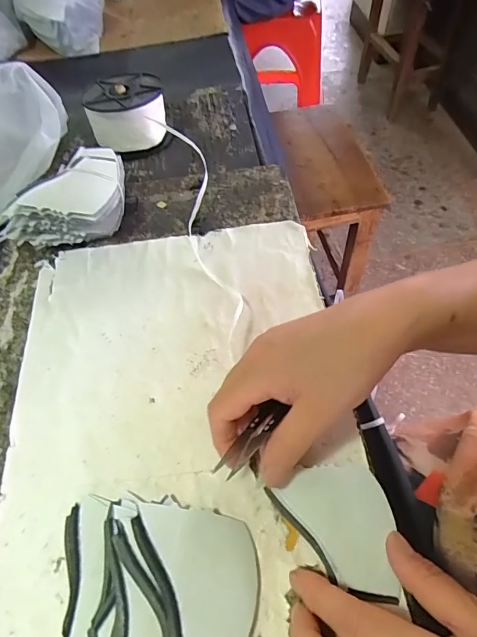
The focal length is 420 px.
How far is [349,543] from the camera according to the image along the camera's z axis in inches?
10.19

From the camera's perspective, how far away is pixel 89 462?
0.297 metres

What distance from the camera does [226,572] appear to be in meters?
0.247

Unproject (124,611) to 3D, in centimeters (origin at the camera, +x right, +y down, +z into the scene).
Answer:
(-6.4, 16.5, 23.6)

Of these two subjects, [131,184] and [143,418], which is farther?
[131,184]

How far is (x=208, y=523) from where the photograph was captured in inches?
10.31

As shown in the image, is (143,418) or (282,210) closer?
(143,418)

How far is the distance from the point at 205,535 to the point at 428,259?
1.261 m

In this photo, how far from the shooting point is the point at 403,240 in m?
1.406

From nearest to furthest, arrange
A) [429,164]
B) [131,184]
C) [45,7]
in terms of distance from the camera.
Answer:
[131,184] → [45,7] → [429,164]

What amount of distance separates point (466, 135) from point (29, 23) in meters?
1.573

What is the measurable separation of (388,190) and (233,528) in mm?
1512

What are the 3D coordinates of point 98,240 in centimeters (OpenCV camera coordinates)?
(-13.9, -7.7, 41.4)

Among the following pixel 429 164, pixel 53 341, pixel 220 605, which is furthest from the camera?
pixel 429 164

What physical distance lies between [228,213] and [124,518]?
293mm

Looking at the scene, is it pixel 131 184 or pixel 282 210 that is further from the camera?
pixel 131 184

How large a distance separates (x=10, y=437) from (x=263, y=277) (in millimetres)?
239

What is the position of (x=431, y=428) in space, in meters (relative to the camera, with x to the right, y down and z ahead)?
(0.206, 0.117, 0.445)

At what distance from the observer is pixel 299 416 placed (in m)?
0.248

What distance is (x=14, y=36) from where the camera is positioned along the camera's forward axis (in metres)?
0.660

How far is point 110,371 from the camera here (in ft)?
1.107

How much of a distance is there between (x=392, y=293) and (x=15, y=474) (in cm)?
28.4

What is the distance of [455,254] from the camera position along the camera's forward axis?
1.323 metres
